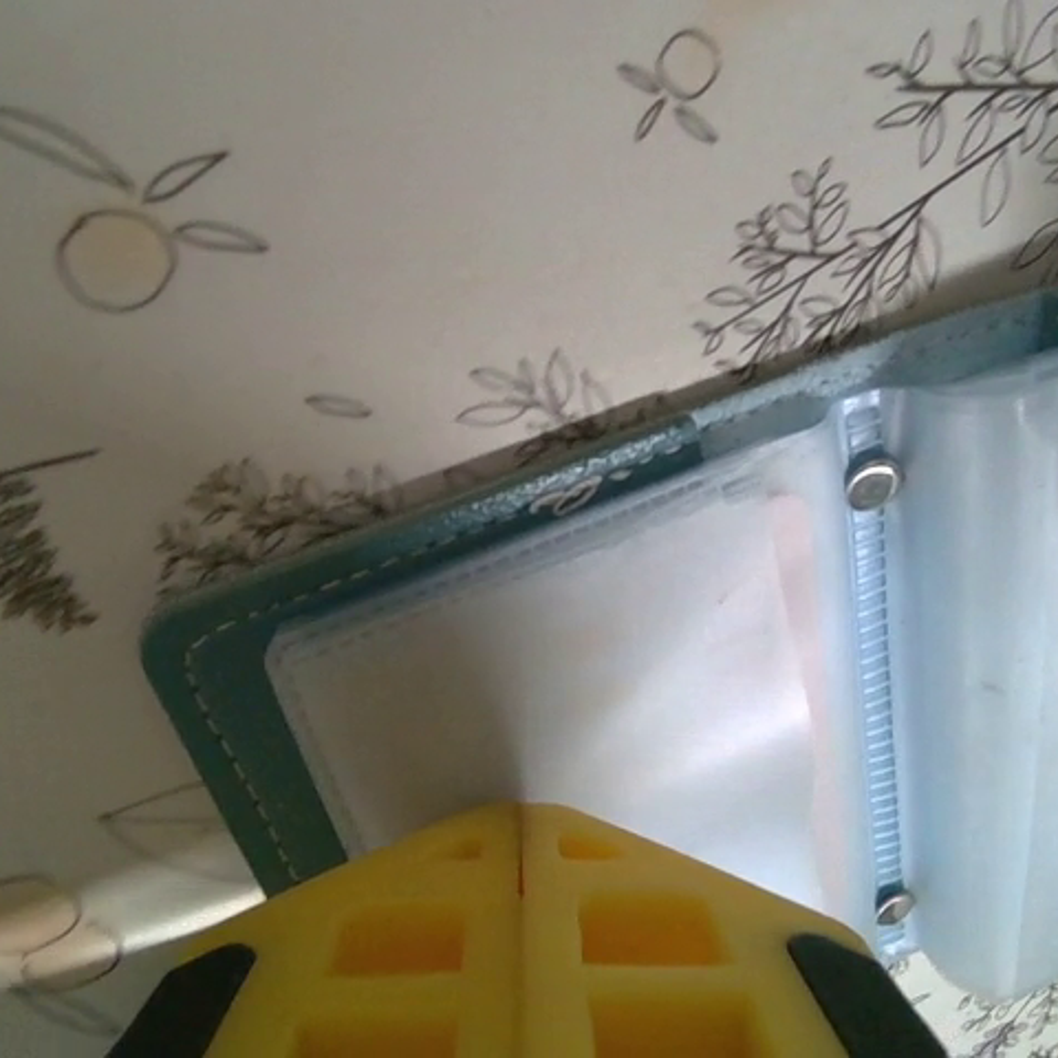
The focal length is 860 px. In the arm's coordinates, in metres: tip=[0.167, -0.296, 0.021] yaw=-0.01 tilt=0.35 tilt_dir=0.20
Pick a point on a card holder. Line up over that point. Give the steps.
Card holder: at (920, 699)
Going straight down, the gripper lands at: (494, 796)
Error right in the picture ≈ 0.056 m
Error up in the picture ≈ 0.005 m
Picture right, in the arm's axes = (cos(yaw), sin(yaw)) = (cos(-0.01), sin(-0.01)) = (1.000, -0.010)
Picture up, in the arm's axes = (-sin(yaw), cos(yaw)) = (0.010, 1.000)
Move = error right × picture right + error up × picture up = 0.056 × (1.000, -0.010) + 0.005 × (0.010, 1.000) = (0.056, 0.004) m
New position = tip + move = (0.167, -0.296) + (0.056, 0.004) = (0.223, -0.292) m
Distance to move = √(0.056² + 0.004²) = 0.056 m
Lined up to begin with (within 0.02 m)? 0.056 ≥ 0.02, so no
